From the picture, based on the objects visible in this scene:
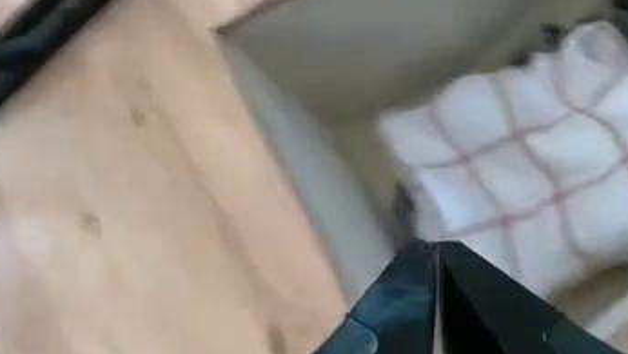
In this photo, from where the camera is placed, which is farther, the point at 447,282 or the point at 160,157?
the point at 160,157

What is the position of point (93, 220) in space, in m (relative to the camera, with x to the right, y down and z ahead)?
(-0.233, 0.047, 0.658)

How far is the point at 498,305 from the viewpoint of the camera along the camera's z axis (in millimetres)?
75

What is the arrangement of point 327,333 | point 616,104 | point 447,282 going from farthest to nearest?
1. point 327,333
2. point 616,104
3. point 447,282

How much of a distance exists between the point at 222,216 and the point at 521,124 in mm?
306

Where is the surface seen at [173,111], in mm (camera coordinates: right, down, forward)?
(-148, -70, 651)

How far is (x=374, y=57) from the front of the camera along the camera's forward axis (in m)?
0.43

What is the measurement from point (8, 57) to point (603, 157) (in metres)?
0.65

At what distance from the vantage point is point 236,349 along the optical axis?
55.6 centimetres

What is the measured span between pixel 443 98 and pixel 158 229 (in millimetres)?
327

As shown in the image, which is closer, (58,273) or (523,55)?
(523,55)

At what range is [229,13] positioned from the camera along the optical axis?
0.65m

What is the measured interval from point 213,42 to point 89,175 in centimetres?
19.9

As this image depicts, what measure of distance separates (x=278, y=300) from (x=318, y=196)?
0.697 feet

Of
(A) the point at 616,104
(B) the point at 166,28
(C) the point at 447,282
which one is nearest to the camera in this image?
(C) the point at 447,282

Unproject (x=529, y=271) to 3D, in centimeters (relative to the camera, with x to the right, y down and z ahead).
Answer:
(15.7, 6.9, 41.4)

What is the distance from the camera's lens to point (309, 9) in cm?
37.9

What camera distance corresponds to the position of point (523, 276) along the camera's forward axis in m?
0.41

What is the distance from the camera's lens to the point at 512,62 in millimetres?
471

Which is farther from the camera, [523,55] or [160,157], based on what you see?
[160,157]

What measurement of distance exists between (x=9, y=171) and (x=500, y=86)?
1.879 feet

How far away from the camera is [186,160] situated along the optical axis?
629mm

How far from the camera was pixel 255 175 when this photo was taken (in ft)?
1.94
